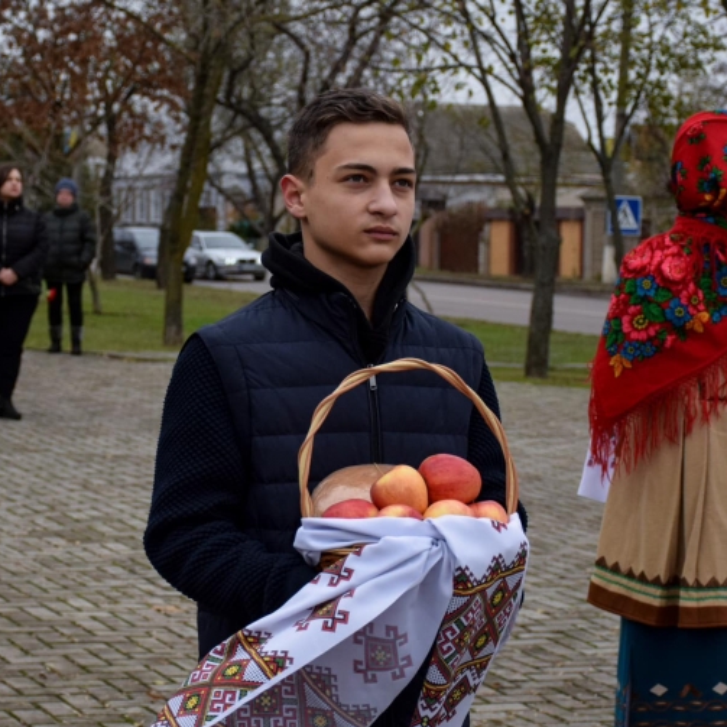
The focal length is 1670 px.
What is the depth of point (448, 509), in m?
2.570
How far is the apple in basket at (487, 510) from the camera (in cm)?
260.9
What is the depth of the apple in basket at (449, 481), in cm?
262.5
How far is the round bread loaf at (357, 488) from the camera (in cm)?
264.8
